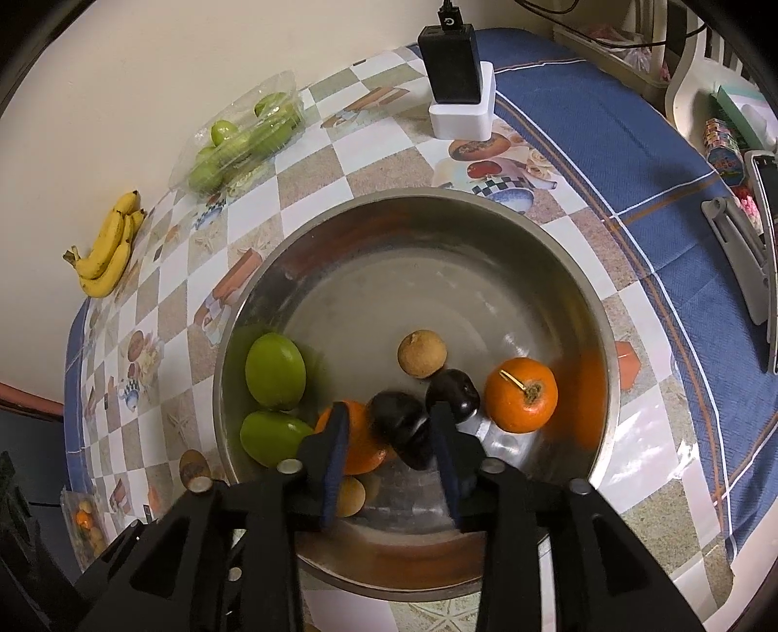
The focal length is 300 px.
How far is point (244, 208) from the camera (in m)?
0.267
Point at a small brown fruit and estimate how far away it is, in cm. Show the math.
Position in the image: (422, 352)
Opposite edges: (401, 367), (441, 339)
Apparent size = sqrt((441 - 401)^2 + (367 - 339)^2) = 49 px
Physical size: about 2.5 cm
Depth = focal length * physical size / apparent size = 300 * 2.5 / 49 = 15.3 cm
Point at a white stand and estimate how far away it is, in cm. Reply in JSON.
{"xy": [455, 121], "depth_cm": 19.1}
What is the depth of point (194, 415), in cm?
22.1
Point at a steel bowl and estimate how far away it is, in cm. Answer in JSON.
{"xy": [382, 266], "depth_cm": 19.4}
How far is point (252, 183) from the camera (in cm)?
27.7
